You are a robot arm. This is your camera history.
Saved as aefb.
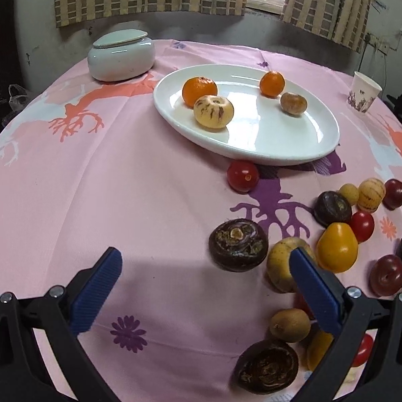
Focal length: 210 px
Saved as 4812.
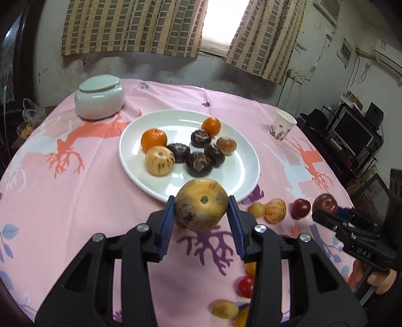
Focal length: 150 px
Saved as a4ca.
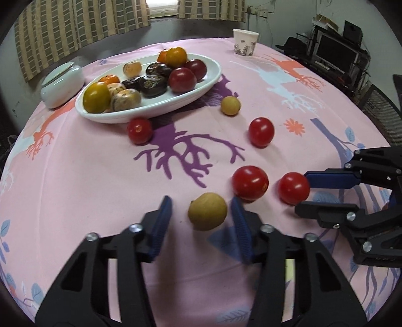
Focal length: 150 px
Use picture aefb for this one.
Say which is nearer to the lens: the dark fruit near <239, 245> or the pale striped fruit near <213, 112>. the dark fruit
